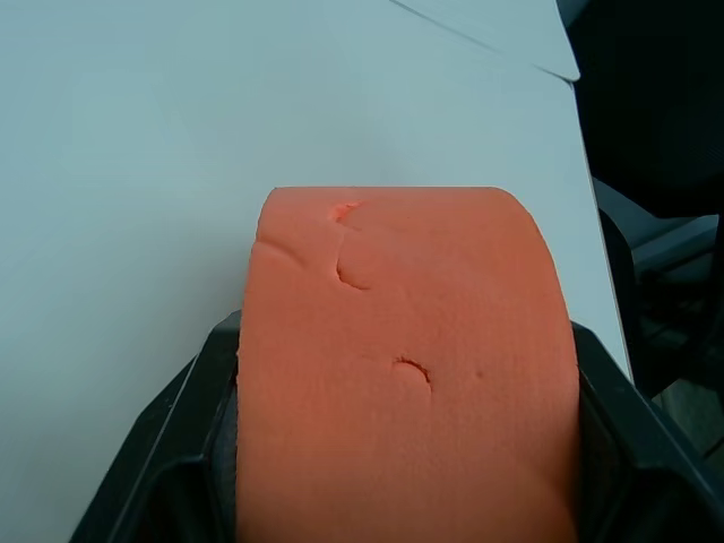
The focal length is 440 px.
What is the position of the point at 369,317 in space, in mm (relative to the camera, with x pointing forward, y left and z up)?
(66, -1, -7)

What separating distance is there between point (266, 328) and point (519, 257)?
0.138 ft

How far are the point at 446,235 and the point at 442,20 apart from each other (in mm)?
221

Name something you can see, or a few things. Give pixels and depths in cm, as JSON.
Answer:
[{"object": "orange foam block", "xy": [406, 339], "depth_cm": 6.4}]

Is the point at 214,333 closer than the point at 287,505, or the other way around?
the point at 287,505

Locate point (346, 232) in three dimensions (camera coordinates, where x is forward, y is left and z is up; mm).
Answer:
(75, 3, 6)

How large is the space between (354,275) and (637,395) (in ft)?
0.145

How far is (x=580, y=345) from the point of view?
0.074 meters

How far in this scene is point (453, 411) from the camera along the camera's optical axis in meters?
0.061

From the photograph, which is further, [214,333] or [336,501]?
[214,333]

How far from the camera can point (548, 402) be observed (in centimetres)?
6.3

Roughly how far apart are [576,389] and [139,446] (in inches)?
2.41

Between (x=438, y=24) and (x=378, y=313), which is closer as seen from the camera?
(x=378, y=313)

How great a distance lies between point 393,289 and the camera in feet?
0.224

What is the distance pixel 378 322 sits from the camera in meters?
0.065

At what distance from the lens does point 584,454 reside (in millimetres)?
62

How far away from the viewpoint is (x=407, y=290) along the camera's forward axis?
0.068 m

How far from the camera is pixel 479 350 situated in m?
0.064
